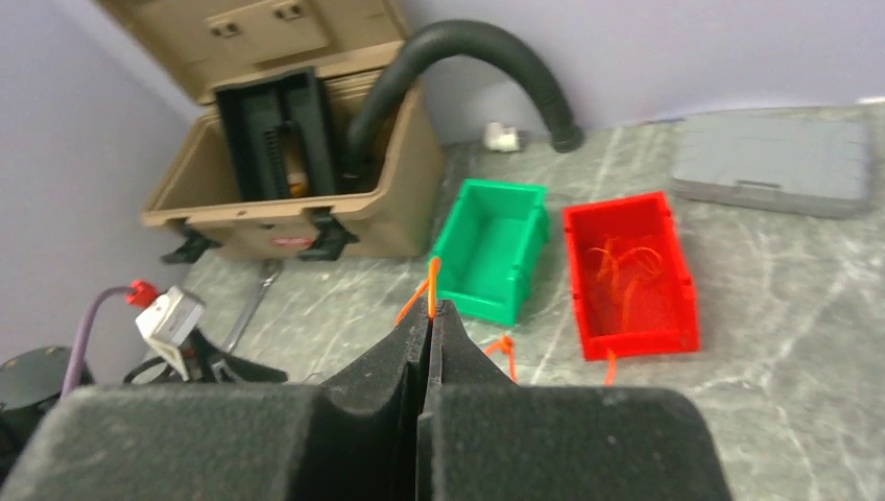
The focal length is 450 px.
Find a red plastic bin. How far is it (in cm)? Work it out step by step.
Pixel: (631, 279)
Edge pixels: (621, 199), (641, 355)
Size in the image = sqrt((641 - 621)**2 + (355 - 199)**2) = 157 px
Real size ~ 18.2 cm
Distance from the camera = focal length * real size / size in the image = 450 * 18.2 / 157 = 52.2 cm
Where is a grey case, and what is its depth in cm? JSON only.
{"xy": [775, 164], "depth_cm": 53.2}
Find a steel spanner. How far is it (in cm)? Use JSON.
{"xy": [271, 266], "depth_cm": 80.0}
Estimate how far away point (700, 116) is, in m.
0.60
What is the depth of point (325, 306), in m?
0.71
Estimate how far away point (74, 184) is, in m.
0.73
